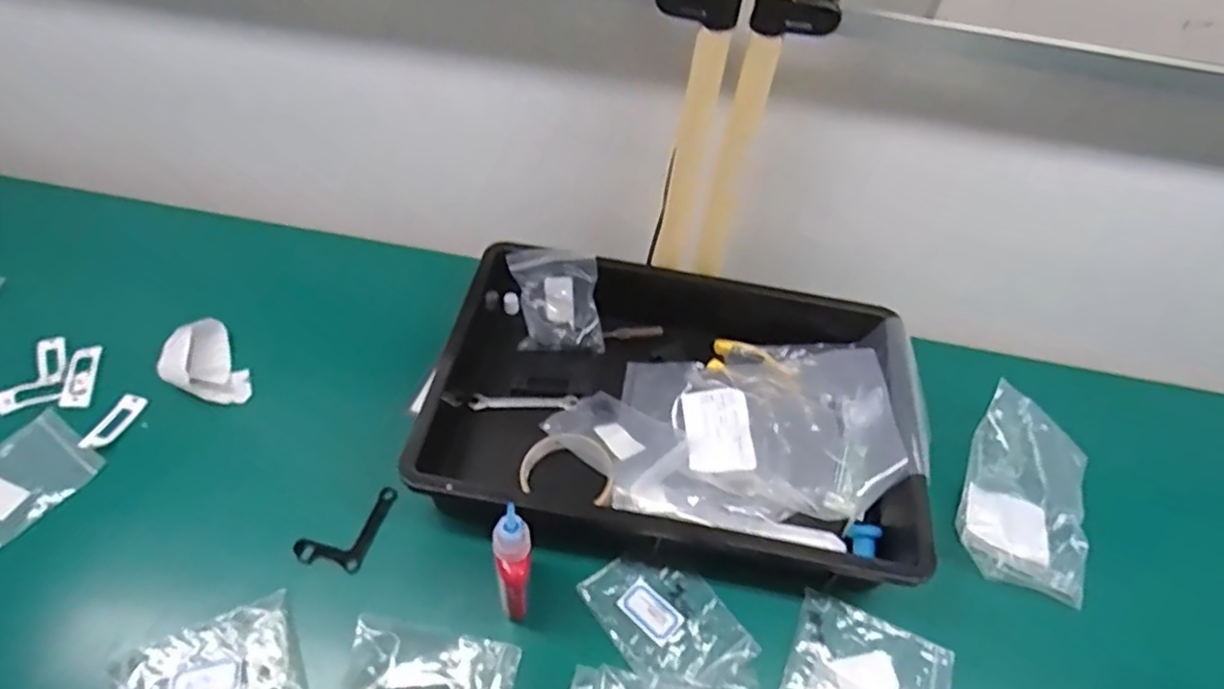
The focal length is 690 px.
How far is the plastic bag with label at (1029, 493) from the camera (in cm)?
65.9
